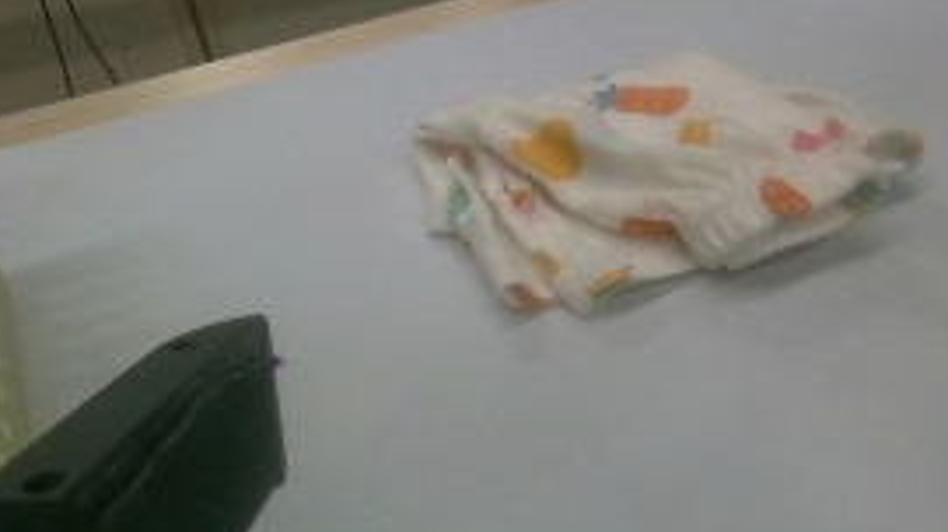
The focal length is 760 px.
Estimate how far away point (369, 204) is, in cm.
30.0
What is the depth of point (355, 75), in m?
0.393
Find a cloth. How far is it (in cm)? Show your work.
Location: (631, 180)
Edge pixels: (432, 224), (891, 129)
Apparent size = sqrt((891 - 432)^2 + (224 - 129)^2) = 469 px
True size: about 17.2 cm
Distance from the camera = focal length * true size / apparent size = 760 * 17.2 / 469 = 27.9 cm
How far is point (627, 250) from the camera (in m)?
0.257
